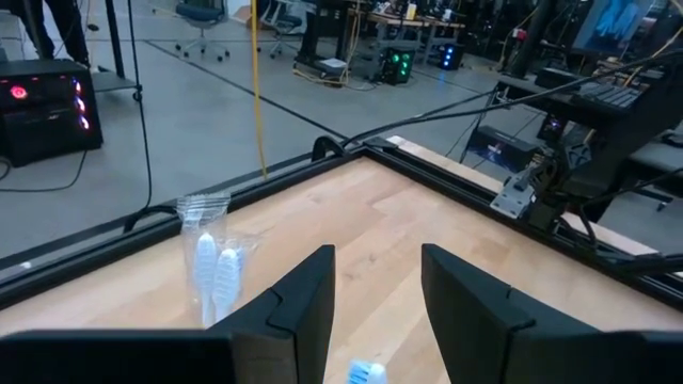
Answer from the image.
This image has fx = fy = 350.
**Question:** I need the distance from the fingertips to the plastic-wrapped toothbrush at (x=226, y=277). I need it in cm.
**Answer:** 9.7

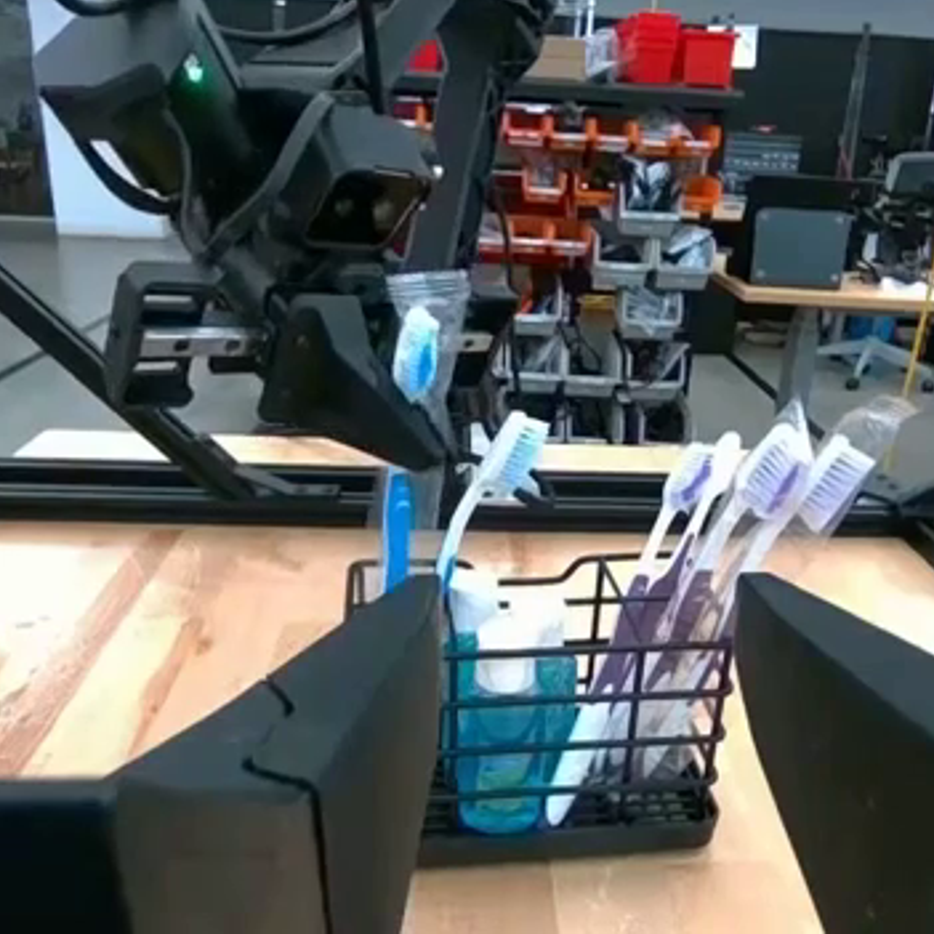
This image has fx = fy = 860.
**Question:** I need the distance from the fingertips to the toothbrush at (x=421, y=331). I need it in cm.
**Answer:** 24.7

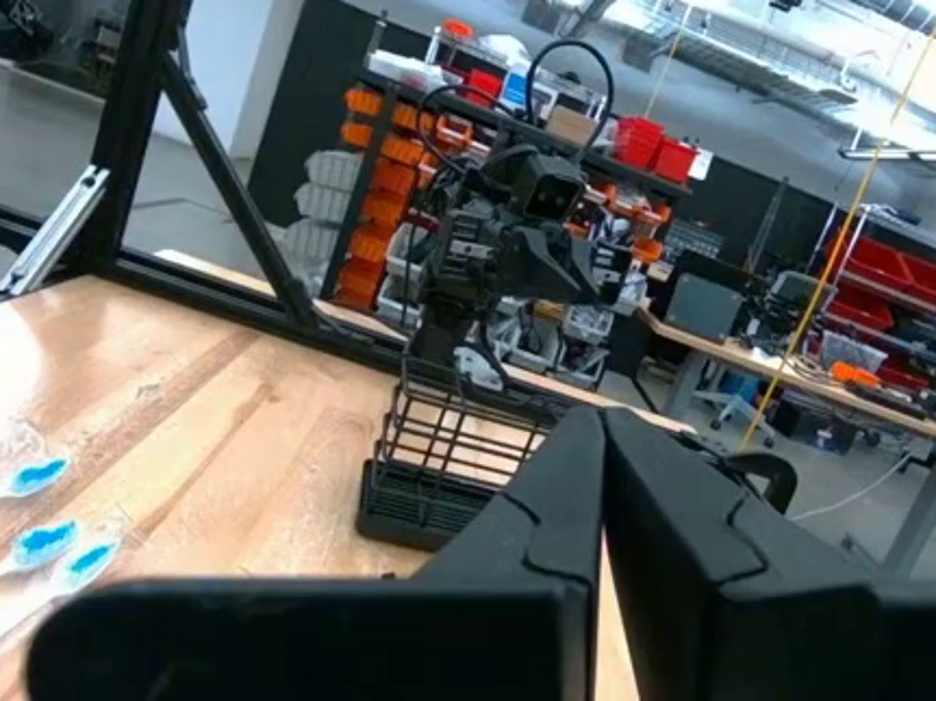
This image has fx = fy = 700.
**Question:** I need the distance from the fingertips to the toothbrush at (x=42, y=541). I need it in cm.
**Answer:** 34.1

